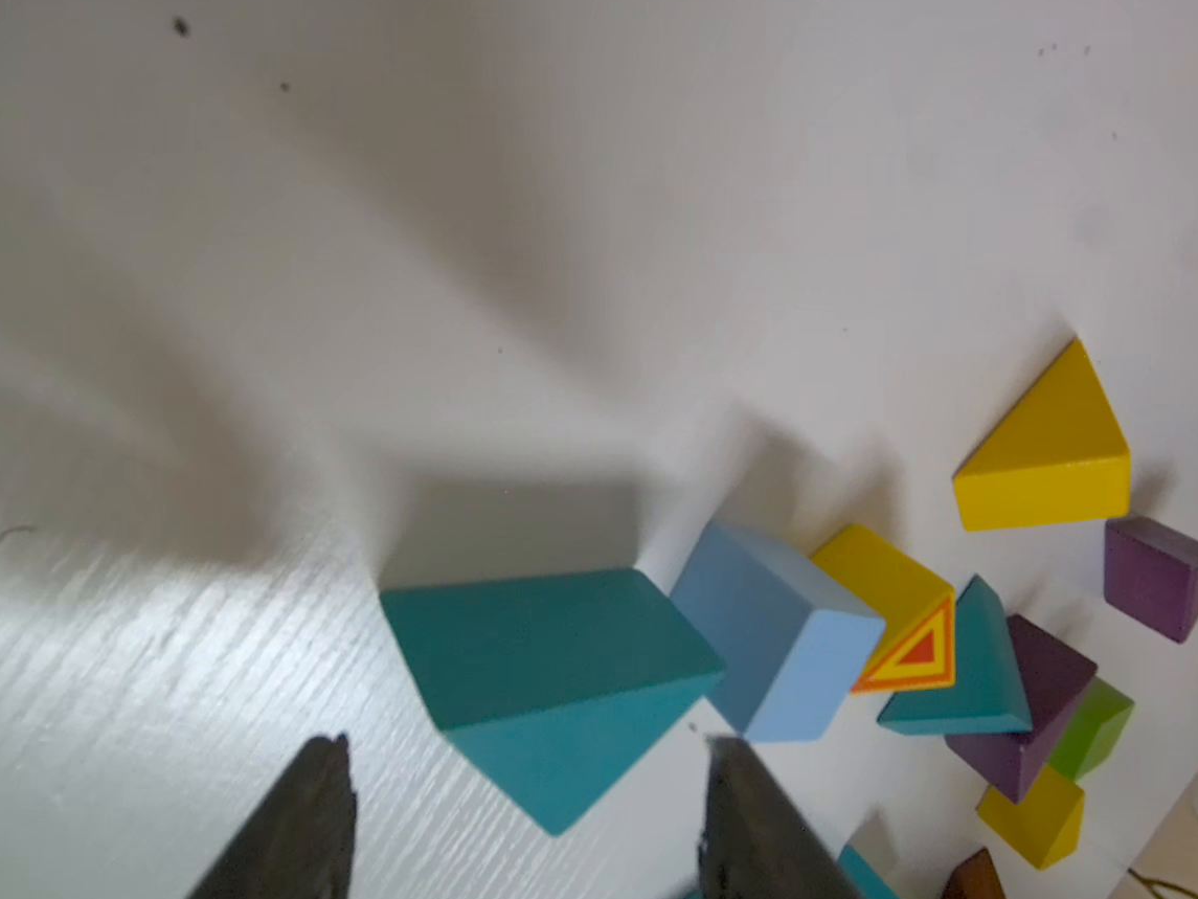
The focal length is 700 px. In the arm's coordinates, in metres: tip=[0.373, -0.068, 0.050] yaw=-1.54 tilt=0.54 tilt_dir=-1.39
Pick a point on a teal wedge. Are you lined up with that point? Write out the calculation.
Teal wedge: pixel (549, 686)
Where the gripper would land: (501, 729)
Gap right in the image ≈ 0.010 m
Gap up in the image ≈ 0.001 m
Image right, in the arm's axes = (cos(yaw), sin(yaw)) = (cos(-1.54), sin(-1.54)) = (0.031, -1.000)
Image up, in the arm's axes = (-sin(yaw), cos(yaw)) = (1.000, 0.031)
Move = gap right × image right + gap up × image up = 0.010 × (0.031, -1.000) + 0.001 × (1.000, 0.031) = (0.001, -0.010) m
Target = tip + move = (0.373, -0.068) + (0.001, -0.010) = (0.374, -0.078) m
Length of the move = √(0.001² + (-0.010)²) = 0.010 m
Lined up (within 0.02 m)? 0.010 < 0.02, so yes
